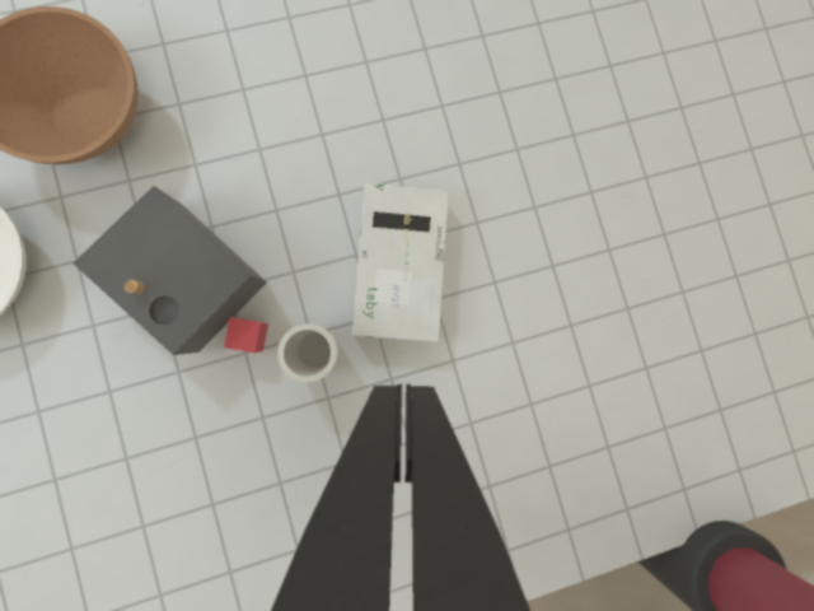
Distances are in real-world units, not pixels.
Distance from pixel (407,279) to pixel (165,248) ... 7.3 inches
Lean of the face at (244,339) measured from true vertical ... 90°
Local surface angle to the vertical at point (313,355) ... 90°
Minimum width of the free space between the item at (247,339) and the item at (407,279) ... 2.9 inches
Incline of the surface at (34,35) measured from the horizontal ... 61°
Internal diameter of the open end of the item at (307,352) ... 1.4 inches
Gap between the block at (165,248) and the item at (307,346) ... 2.0 inches
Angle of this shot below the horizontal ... 84°
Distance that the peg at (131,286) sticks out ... 0.3 inches
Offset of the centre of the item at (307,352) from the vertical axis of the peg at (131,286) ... 5.3 inches
